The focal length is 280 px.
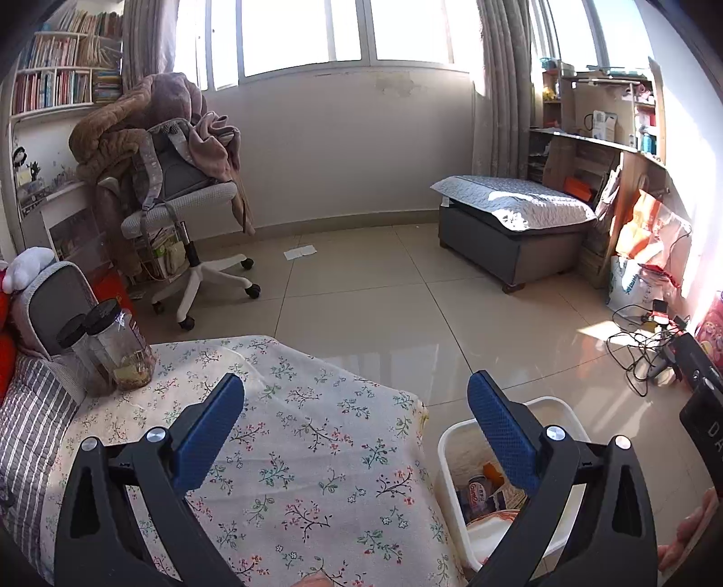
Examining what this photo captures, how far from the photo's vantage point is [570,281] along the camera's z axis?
1.049 meters

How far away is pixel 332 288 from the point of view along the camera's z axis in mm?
1154

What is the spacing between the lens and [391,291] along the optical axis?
3.616ft

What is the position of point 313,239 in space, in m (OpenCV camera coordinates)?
(-0.255, -0.362, 1.650)

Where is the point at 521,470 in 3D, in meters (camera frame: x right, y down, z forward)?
(0.050, 0.052, 0.061)

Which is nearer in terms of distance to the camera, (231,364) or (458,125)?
(231,364)

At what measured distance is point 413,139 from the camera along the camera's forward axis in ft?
4.867

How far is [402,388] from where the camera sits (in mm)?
706

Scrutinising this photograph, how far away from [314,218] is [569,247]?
147.8 centimetres

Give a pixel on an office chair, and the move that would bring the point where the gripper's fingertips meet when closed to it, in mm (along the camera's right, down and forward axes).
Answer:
(181, 212), offset (-590, -327, 646)

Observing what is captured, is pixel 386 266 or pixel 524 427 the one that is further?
pixel 386 266

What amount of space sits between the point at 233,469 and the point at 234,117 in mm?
1774

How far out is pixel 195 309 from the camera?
1.100 meters

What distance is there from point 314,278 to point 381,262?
13.07 inches

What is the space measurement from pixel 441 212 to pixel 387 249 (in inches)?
13.65

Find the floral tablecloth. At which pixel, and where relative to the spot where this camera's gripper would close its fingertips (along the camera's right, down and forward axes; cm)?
[307, 456], offset (-5.9, 16.1, 17.2)

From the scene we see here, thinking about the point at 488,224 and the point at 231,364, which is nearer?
the point at 231,364

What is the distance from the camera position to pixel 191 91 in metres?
0.839

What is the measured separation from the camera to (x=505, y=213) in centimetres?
84.5
